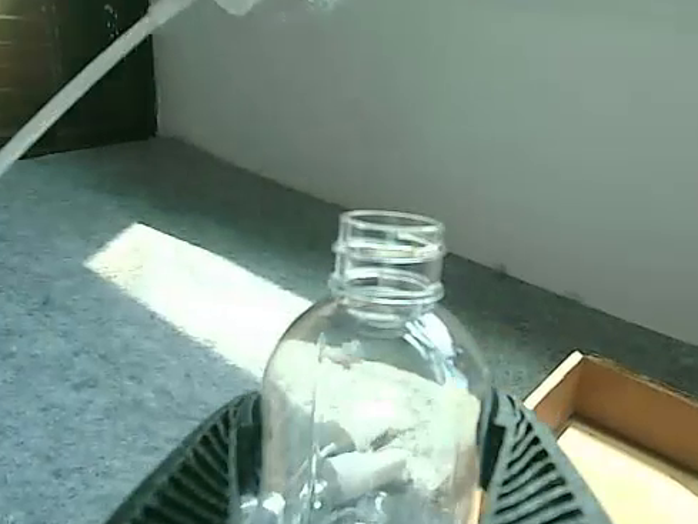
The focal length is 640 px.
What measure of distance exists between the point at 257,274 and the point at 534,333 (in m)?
0.210

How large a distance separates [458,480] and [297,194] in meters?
0.547

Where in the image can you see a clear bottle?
[366,373]

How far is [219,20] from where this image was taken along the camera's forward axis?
2.146ft

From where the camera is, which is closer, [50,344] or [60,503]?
[60,503]

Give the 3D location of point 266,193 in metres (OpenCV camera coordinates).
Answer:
(-0.081, -0.067, 0.643)

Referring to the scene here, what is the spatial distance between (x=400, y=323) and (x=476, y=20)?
422mm

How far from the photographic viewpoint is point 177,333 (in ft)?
1.369

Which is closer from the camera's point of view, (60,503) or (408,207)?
(60,503)

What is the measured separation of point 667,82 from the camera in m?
0.408

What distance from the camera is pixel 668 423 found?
0.331 meters

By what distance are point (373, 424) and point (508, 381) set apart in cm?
30.0

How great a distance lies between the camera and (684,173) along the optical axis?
0.417 meters

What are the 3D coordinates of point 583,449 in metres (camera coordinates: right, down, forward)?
(0.127, 0.101, 0.338)

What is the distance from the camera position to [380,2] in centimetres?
52.8

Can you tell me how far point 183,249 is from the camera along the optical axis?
524 millimetres

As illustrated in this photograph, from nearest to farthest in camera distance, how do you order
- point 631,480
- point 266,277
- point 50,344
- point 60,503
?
1. point 60,503
2. point 631,480
3. point 50,344
4. point 266,277

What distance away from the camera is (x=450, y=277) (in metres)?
0.513
